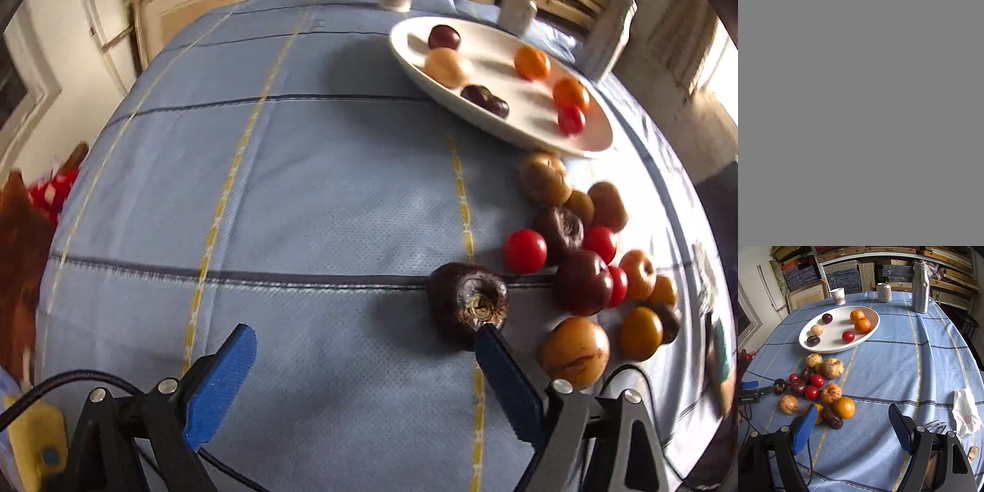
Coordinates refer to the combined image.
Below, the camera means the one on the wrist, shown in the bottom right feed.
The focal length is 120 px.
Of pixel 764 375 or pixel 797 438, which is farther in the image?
pixel 764 375

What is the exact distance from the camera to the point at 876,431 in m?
0.173

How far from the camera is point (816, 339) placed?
30.8 centimetres

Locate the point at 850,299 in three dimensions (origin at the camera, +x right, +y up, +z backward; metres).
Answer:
(-0.049, 0.371, -0.545)

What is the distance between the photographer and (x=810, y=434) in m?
0.180

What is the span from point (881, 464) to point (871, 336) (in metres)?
0.306

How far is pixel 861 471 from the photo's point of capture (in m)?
0.129

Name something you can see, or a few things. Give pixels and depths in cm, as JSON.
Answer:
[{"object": "desk", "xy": [890, 369], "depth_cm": 24.6}]

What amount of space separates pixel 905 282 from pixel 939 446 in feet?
4.697

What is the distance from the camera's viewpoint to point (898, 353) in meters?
0.269

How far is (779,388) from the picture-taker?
23.6cm

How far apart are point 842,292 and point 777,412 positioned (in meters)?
0.561

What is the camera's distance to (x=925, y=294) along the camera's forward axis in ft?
1.044

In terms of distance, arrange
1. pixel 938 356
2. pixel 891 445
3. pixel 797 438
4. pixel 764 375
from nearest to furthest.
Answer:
pixel 797 438
pixel 891 445
pixel 938 356
pixel 764 375

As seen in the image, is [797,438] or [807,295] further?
[807,295]

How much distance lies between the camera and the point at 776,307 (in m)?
1.108

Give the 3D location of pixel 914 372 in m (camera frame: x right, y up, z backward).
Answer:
(0.115, -0.006, -0.231)

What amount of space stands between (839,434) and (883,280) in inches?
59.87
